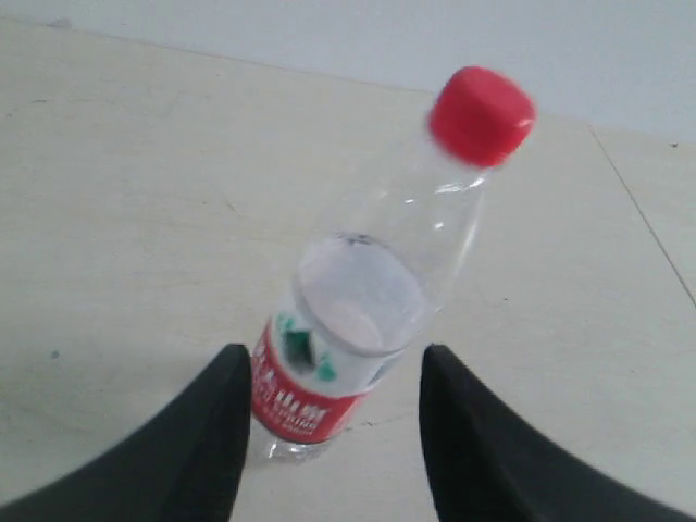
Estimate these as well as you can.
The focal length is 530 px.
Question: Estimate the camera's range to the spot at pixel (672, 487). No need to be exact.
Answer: 36 centimeters.

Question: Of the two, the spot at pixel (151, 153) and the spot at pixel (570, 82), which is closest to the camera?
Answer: The spot at pixel (151, 153).

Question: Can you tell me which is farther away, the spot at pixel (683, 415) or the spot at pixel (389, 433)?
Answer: The spot at pixel (683, 415).

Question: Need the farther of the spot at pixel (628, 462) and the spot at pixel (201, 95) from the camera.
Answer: The spot at pixel (201, 95).

